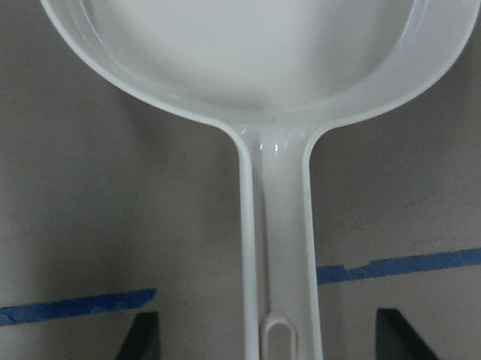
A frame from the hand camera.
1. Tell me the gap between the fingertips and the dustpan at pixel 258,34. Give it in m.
0.159 metres
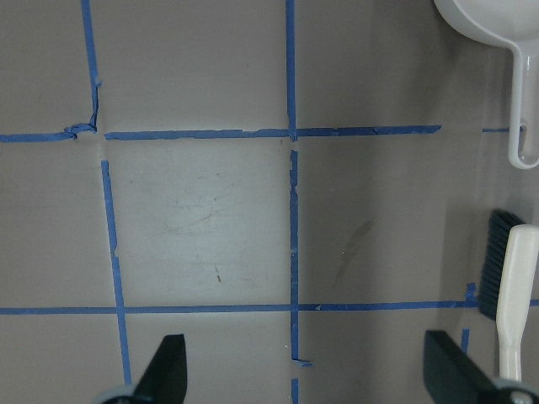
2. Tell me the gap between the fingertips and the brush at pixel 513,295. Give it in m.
0.428 metres
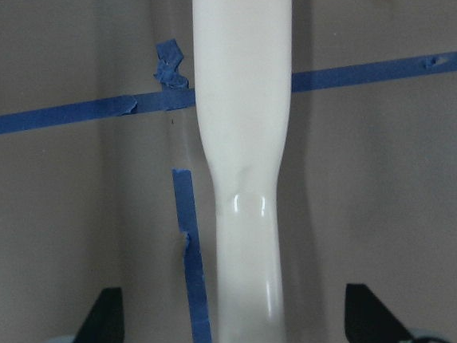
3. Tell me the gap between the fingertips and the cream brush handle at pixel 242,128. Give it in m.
0.072 metres
